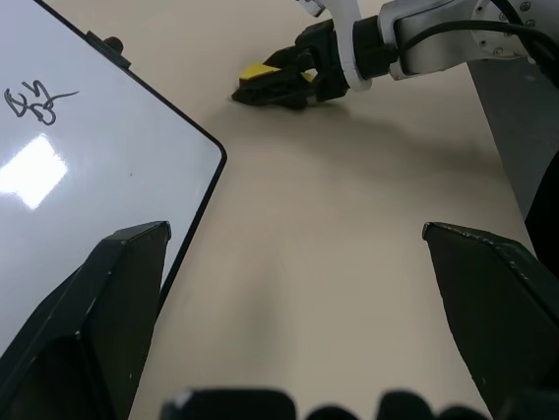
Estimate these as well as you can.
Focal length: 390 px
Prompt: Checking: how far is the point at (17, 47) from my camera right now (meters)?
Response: 0.209

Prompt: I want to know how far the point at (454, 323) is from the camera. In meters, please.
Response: 0.090

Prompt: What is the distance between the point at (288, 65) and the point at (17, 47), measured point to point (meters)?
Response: 0.210

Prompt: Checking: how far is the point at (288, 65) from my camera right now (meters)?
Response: 0.345

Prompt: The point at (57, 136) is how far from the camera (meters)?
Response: 0.204

